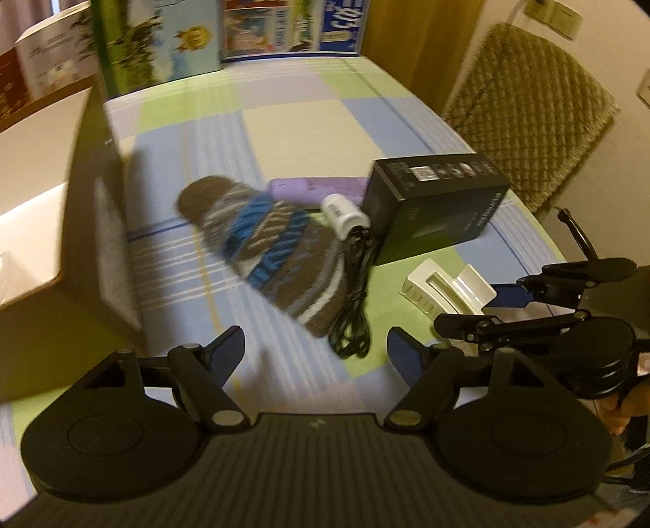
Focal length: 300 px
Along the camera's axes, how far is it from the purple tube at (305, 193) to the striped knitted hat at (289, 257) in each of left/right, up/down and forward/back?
0.008 m to the left, 0.056 m down and 0.057 m back.

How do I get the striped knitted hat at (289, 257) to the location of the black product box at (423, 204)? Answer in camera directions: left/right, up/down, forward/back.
0.094 m to the right, 0.038 m up and 0.002 m back.

